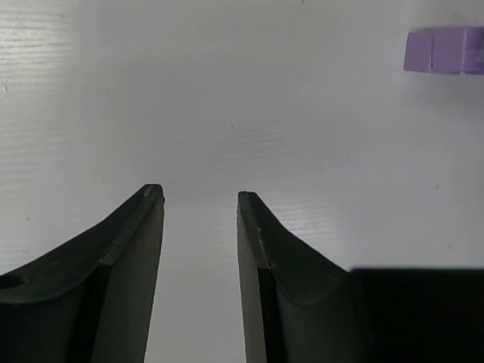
Q1. How far ahead of the fingertips, along the gripper's axis, is the light purple cube seen at (449, 49)? A rough figure will do.
A1. ~0.18m

Q2. If I wanted my jaws lined up with the light purple cube seen at (449, 49), how far would I slide sideways? A rough figure will do.
A2. Right: 0.17m

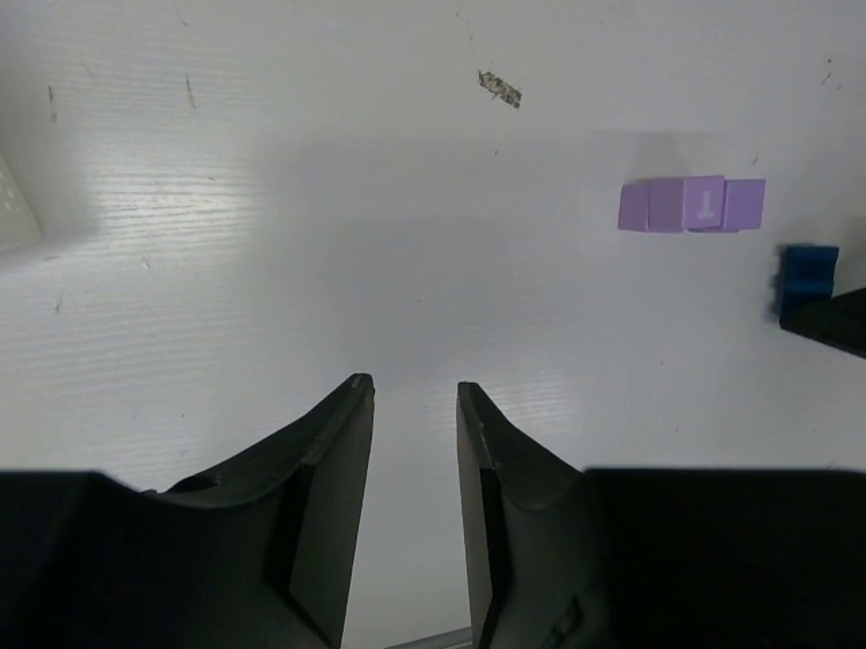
Q3. How far ahead of the fingertips, along the gripper's axis, is the purple block seen at (636, 195)? A rough figure will do.
A3. ~0.21m

Q4. If I wanted my jaws lined up with the purple block seen at (636, 195), how far would I slide sideways? A rough figure will do.
A4. Right: 0.14m

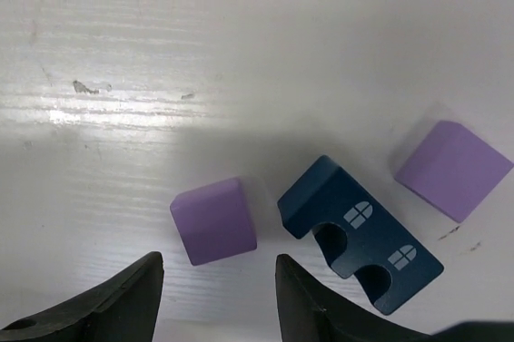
Q5. How far ahead of the fingertips, along the gripper's axis, is the plain light purple cube seen at (454, 168)? A rough figure will do.
A5. ~0.02m

Q6. If I wanted my jaws lined up with the dark blue block, how far would I slide sideways? A rough figure will do.
A6. Right: 0.05m

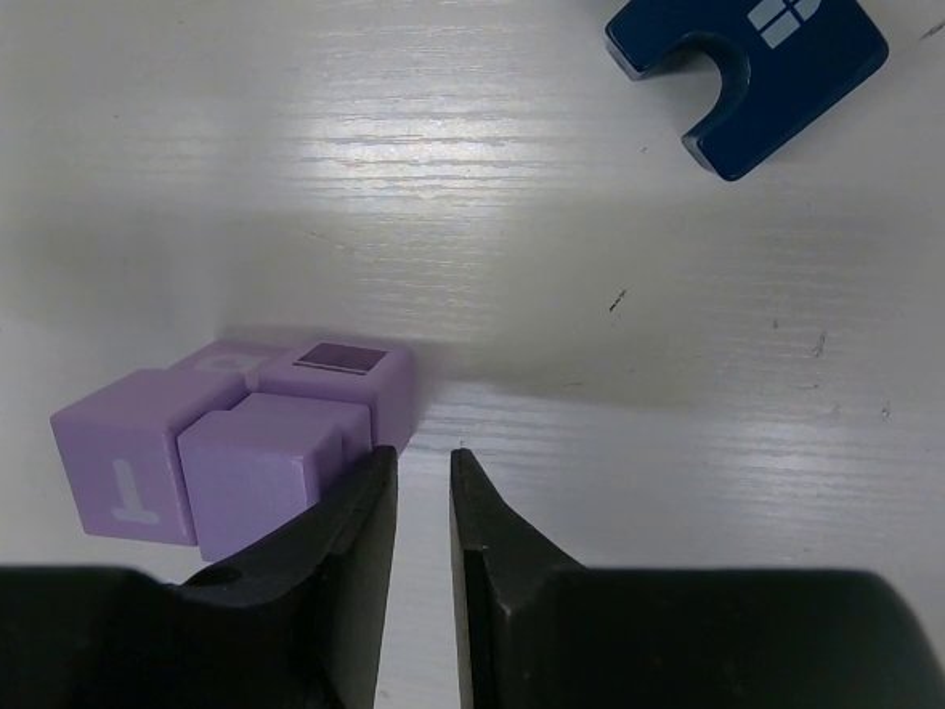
Q7. How far ahead of the fingertips, along the gripper's axis, is the dark blue block seen at (790, 56)? A rough figure will do.
A7. ~0.02m

Q8. If I wanted my jaws lined up with the purple block seen at (116, 433), how far would I slide sideways? A rough figure will do.
A8. Left: 0.06m

